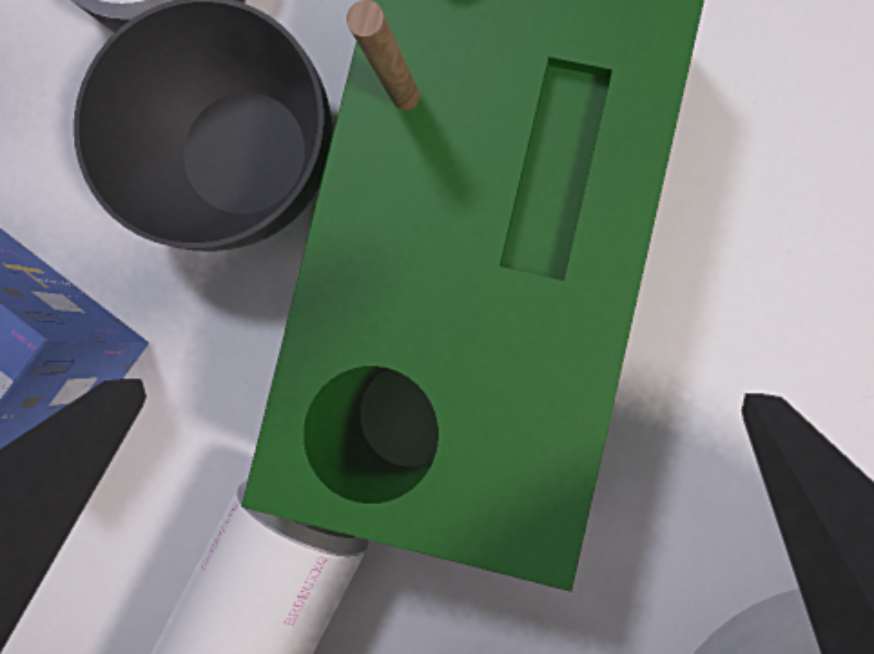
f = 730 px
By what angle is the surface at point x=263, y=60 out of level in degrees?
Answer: 56
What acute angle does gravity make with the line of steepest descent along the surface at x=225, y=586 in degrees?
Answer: 71
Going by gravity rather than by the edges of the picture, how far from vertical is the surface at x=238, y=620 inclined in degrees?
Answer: 87
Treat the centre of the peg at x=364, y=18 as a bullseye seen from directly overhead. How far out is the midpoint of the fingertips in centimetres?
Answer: 9
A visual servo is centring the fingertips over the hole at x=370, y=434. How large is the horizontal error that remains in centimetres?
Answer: 4
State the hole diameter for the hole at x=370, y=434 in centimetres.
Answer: 4
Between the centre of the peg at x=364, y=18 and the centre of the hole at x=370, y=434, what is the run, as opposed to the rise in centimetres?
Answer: 11
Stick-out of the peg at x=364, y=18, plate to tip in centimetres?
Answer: 5
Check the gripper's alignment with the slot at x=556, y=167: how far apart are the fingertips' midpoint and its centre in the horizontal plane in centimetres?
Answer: 7
